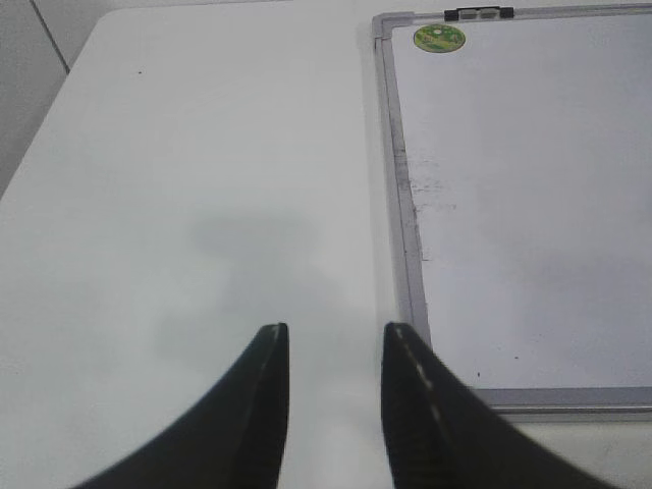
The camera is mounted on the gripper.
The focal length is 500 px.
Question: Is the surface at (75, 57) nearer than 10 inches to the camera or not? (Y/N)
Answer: N

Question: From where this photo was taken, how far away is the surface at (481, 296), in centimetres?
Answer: 35.4 centimetres, roughly.

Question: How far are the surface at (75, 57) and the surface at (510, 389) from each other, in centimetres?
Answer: 59.1 centimetres or so.

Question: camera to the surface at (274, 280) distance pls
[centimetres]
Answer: Roughly 37.5 centimetres from the viewpoint.

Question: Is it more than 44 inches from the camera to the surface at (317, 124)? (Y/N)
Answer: N

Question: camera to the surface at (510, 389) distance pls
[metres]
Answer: The depth is 0.312 metres.

